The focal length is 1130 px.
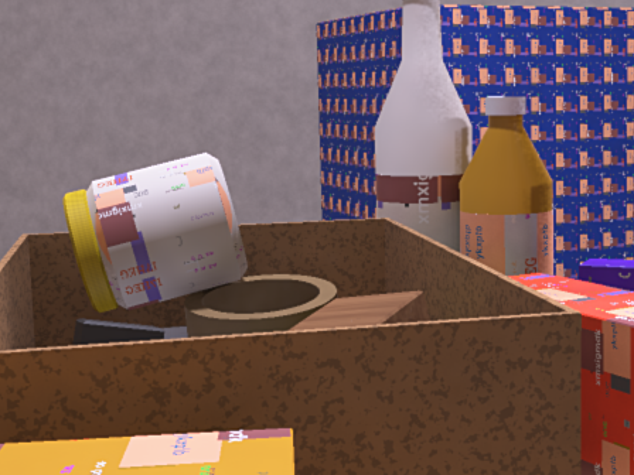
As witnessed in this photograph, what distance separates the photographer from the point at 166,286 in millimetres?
721

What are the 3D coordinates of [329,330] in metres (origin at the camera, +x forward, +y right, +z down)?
(0.455, 0.005, 0.037)

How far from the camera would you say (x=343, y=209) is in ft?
7.485

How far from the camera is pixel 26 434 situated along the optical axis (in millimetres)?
441

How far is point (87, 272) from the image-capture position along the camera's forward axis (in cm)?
70.5

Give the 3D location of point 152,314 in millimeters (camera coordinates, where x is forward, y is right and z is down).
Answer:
(821, -117, 55)

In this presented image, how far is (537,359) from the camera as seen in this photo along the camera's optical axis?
0.470 meters

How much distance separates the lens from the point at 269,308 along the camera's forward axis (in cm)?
77.6

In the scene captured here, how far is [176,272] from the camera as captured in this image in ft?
2.346

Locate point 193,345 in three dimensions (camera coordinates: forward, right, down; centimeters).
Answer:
(44.7, -4.8, 4.2)

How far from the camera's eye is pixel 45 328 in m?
0.811

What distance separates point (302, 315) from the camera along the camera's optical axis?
27.36 inches
